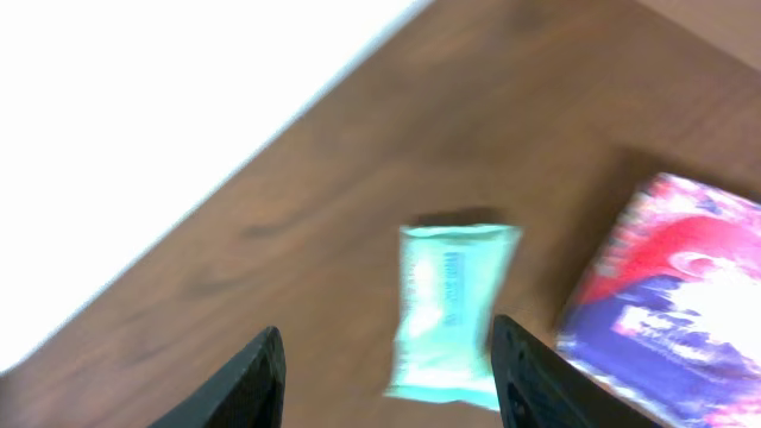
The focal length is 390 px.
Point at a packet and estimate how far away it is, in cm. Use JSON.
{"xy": [456, 256], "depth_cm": 29.8}
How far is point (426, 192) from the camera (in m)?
0.326
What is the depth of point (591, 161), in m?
0.289
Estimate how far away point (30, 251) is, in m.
0.339
